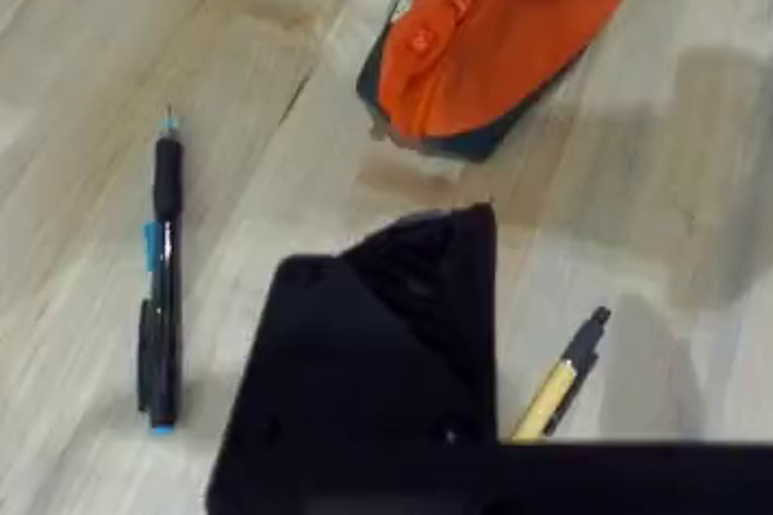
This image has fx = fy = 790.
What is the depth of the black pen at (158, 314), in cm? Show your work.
Physical size ≈ 13.2 cm
Opposite edges: (157, 433), (161, 133)
Size in the image = sqrt((161 - 157)^2 + (433 - 133)^2) = 300 px
Distance = focal length * physical size / size in the image = 790 * 13.2 / 300 = 34.8 cm
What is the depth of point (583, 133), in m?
0.418
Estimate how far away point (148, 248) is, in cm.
34.9
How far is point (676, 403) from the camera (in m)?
0.376
